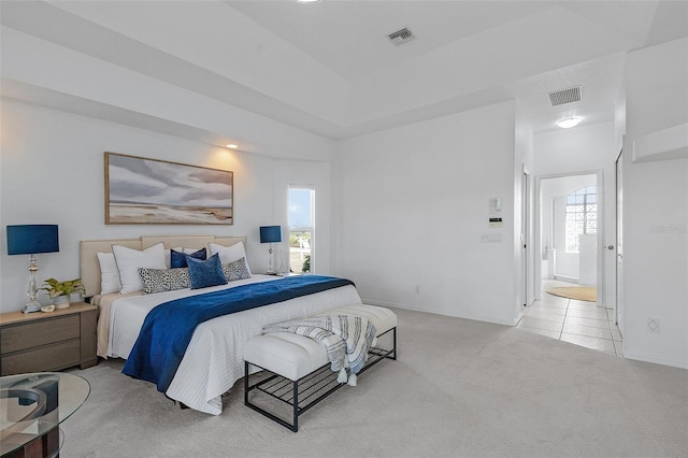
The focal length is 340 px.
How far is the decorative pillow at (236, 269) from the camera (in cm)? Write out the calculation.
Endpoints: (224, 275), (248, 266)
True size ~ 31.3 cm
Apparent size = sqrt((248 - 224)**2 + (275 - 266)**2) = 26 px
Depth = focal length * true size / apparent size = 340 * 31.3 / 26 = 409.3 cm
